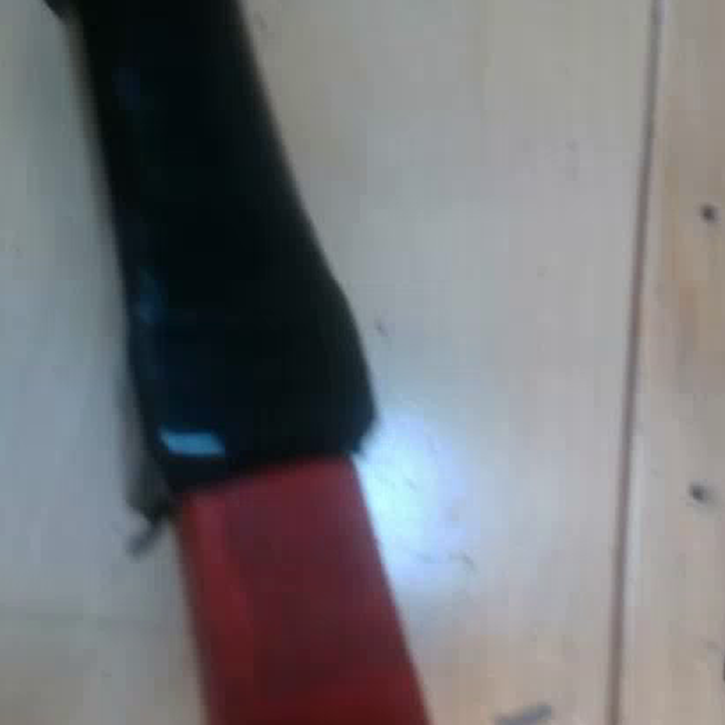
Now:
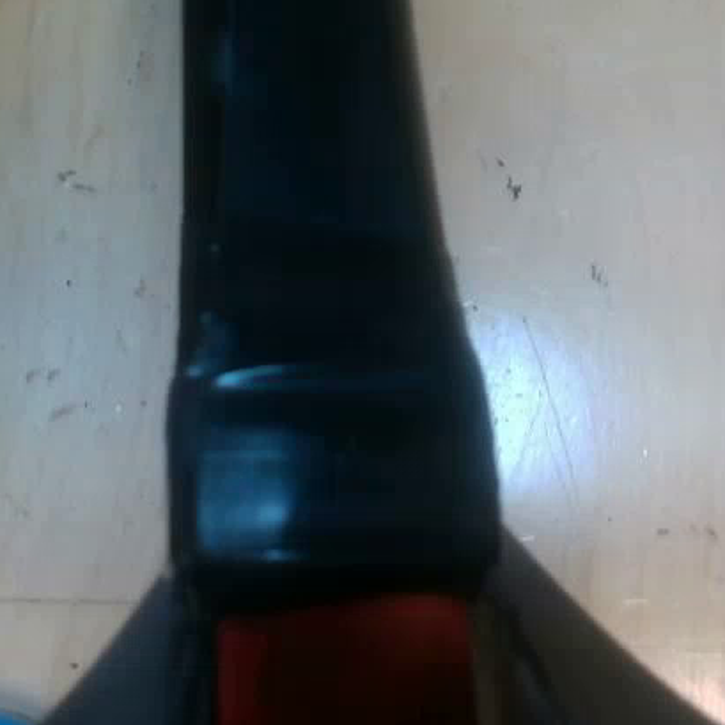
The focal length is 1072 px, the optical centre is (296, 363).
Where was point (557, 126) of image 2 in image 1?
[360, 194]
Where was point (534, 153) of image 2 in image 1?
[339, 215]
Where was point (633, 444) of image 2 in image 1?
[408, 478]
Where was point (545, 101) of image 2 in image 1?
[351, 171]
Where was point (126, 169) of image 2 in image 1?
out of view
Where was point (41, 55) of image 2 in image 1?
out of view
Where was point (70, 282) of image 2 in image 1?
out of view
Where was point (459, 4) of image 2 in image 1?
[282, 80]
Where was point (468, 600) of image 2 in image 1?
on the gripper
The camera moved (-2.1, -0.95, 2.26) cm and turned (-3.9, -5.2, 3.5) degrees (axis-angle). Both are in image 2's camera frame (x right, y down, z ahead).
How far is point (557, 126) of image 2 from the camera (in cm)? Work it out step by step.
Match in image 1: (360, 194)
Lens distortion: small
Without the rotation = (360, 194) rotated by (3.9, 5.2, -3.5) degrees = (447, 110)
Parallax in x = 447 − 557 = -110 px
Pixels from centre = 447 − 296 = 151 px
Depth = (focal length × move right − pixels from centre × move ahead) / parallax = (1072 × (-2.1) − 151 × 2.26) / (-110) = (-2251.2 − 341.26) / (-110) = -2592.46 / (-110) = 23.6 cm
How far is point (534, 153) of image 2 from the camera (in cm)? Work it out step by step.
Match in image 1: (339, 215)
Lens distortion: small
Without the rotation = (339, 215) rotated by (3.9, 5.2, -3.5) degrees = (427, 133)
Parallax in x = 427 − 534 = -107 px
Pixels from centre = 427 − 296 = 131 px
Depth = (focal length × move right − pixels from centre × move ahead) / parallax = (1072 × (-2.1) − 131 × 2.26) / (-107) = (-2251.2 − 296.06) / (-107) = -2547.26 / (-107) = 23.8 cm
